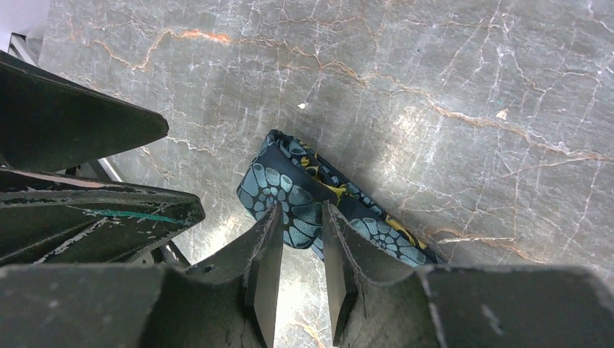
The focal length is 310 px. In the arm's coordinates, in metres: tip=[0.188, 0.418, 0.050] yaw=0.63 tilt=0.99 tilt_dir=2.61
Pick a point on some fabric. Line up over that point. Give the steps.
Fabric: pixel (290, 177)
Going straight down, the gripper lands at: (303, 210)
Gap right in the picture ≈ -0.007 m
Gap up in the picture ≈ 0.015 m
Picture right, in the arm's axes = (cos(yaw), sin(yaw)) = (cos(0.63), sin(0.63)) = (0.808, 0.589)
Picture up, in the arm's axes = (-sin(yaw), cos(yaw)) = (-0.589, 0.808)
Move = gap right × picture right + gap up × picture up = -0.007 × (0.808, 0.589) + 0.015 × (-0.589, 0.808) = (-0.014, 0.008) m
Target = tip + move = (0.188, 0.418) + (-0.014, 0.008) = (0.174, 0.426) m
Distance to move = √((-0.014)² + 0.008²) = 0.016 m
Lined up before moving (within 0.02 m)? 0.016 < 0.02, so yes
